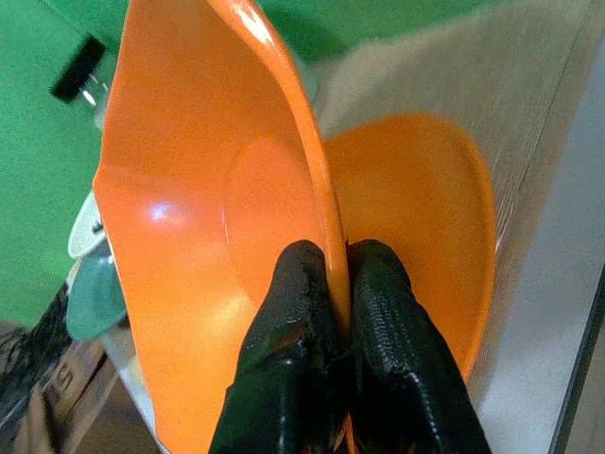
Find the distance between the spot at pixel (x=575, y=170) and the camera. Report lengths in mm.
183 millimetres.
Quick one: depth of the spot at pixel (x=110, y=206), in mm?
211 millimetres.
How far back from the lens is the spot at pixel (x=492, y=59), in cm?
24.7 centimetres.
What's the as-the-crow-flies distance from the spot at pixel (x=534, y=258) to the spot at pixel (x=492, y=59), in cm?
14.3 centimetres.
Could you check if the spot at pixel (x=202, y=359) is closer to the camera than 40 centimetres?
Yes.
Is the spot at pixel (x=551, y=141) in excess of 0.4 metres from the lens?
No.
